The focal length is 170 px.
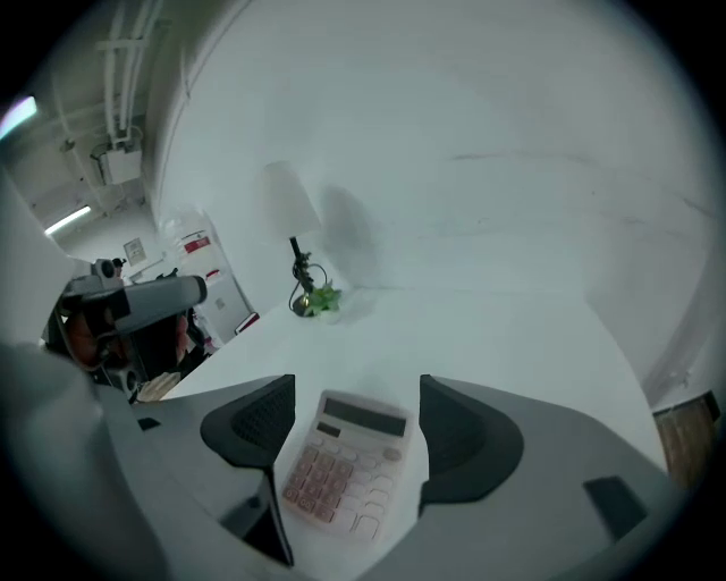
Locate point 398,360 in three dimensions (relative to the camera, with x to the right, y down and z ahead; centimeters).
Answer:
(6.4, 12.6, 28.5)

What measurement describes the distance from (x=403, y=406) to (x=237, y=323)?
1.15 meters

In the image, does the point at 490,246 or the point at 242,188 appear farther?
the point at 242,188

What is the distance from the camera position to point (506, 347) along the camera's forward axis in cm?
24.1

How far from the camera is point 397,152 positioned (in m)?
0.32

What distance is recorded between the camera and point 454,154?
0.27m

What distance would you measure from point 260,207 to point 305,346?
12.82 inches

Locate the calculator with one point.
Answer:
(344, 465)

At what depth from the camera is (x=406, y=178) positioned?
340 mm

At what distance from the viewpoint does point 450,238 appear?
36.1 cm

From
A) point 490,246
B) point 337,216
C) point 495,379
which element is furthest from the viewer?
point 337,216

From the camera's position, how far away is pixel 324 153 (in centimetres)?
38.2

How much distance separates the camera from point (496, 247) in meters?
0.32

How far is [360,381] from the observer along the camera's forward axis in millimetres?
261

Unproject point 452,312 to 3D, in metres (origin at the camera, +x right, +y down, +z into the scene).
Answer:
(0.200, 0.053, 0.355)

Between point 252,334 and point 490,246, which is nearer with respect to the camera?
point 490,246

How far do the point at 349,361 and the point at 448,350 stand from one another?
18.0 cm

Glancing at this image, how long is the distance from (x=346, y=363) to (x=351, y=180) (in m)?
0.42
